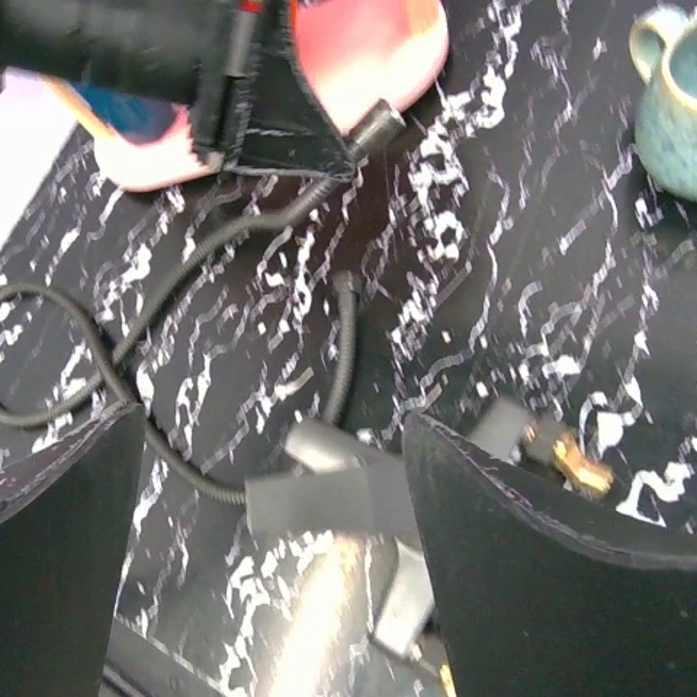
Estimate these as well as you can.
With the gripper as reference, the hose located at (381, 124) sits to the right.
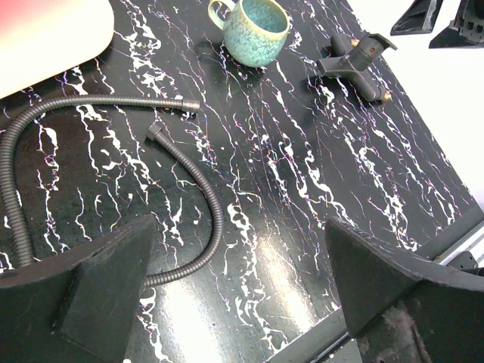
With the gripper as reference, the ribbed hose located at (16, 217) sits to the left.
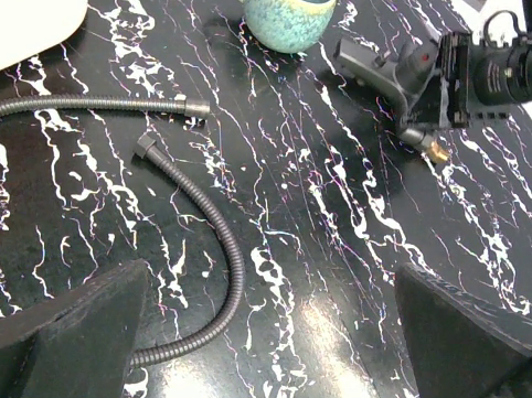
With the gripper as reference, the end nut located at (147, 140) sits to the left.
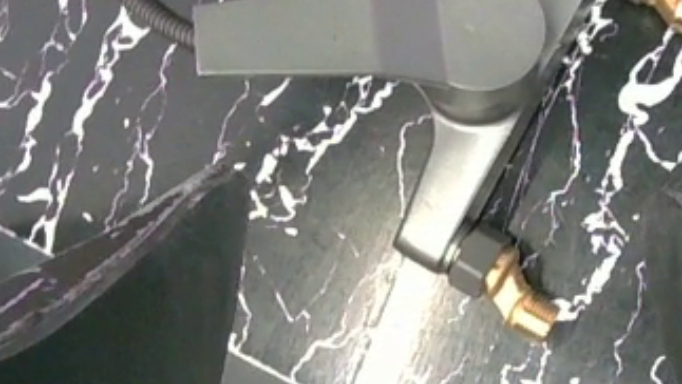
With the gripper as reference, the brass fitting located at (528, 313) sits to the right.
